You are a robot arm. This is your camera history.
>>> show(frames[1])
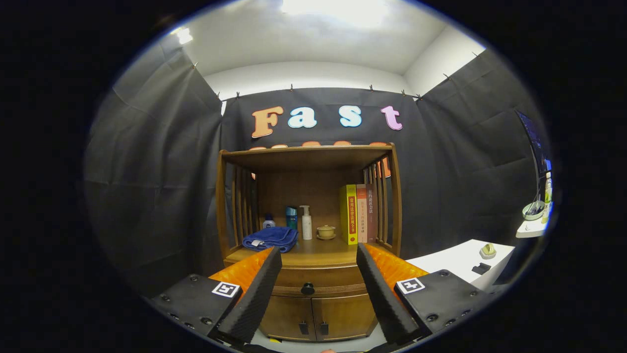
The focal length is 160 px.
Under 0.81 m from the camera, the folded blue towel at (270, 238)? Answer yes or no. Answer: Yes.
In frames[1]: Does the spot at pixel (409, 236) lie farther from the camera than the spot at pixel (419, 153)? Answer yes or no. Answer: No.
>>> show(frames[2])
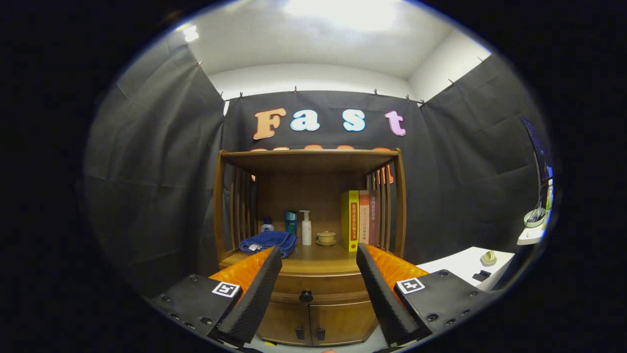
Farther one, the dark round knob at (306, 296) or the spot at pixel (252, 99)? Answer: The spot at pixel (252, 99).
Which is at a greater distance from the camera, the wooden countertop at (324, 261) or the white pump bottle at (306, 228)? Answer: The white pump bottle.
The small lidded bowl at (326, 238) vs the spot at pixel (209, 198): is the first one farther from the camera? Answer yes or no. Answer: No.
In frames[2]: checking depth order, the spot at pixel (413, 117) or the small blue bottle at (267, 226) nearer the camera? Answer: The small blue bottle at (267, 226).
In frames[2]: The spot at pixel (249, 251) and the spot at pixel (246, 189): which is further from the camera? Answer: The spot at pixel (246, 189).
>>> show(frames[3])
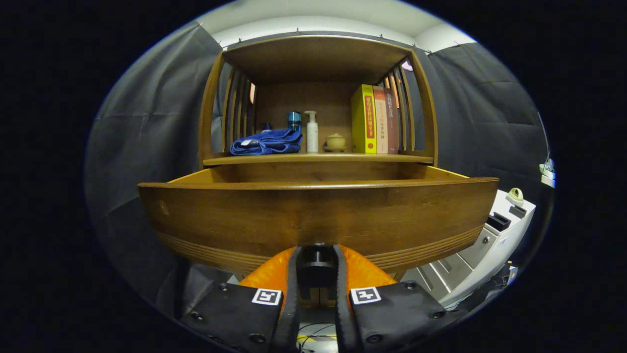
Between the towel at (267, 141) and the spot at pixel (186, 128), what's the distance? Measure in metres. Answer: 0.739 m.
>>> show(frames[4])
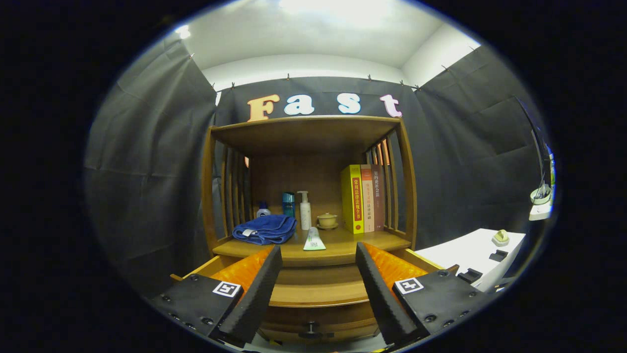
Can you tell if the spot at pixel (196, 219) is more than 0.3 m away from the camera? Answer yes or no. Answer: Yes.
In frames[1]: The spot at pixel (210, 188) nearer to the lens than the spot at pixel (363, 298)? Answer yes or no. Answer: No.
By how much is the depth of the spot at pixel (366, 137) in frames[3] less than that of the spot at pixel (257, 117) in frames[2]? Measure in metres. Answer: 0.833 m.
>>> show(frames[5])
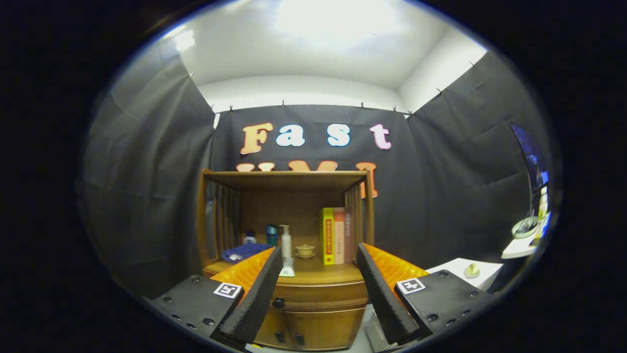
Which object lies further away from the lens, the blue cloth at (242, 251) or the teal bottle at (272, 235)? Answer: The teal bottle.
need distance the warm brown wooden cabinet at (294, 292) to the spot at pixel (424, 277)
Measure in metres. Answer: 0.479 m.
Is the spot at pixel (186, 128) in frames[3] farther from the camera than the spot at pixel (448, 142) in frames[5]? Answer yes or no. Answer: No.
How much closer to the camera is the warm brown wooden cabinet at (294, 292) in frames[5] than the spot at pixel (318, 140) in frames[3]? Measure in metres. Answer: 0.289 m.
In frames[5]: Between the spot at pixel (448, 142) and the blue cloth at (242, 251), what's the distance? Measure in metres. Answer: 1.724 m.
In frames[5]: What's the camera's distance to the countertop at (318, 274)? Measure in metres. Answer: 0.476 m.
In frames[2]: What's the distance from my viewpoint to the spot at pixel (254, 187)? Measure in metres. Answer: 0.786 m.
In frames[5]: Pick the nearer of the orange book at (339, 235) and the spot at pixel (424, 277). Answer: The spot at pixel (424, 277).
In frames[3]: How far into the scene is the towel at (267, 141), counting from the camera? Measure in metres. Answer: 0.421 m.
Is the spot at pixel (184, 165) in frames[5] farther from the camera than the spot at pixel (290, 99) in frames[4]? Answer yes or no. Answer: No.
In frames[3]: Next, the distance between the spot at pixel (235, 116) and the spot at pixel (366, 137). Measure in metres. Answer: 0.461 m.
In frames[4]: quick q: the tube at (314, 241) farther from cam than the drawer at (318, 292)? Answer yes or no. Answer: Yes.
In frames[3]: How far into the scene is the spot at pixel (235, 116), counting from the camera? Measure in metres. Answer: 0.500 m.
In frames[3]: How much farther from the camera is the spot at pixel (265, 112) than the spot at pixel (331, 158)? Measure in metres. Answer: 0.316 m.
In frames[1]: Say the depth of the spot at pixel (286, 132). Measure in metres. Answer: 1.285 m.
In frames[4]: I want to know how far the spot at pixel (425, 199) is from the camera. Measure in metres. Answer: 0.946 m.
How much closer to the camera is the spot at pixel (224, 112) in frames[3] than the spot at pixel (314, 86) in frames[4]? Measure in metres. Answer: 0.757 m.
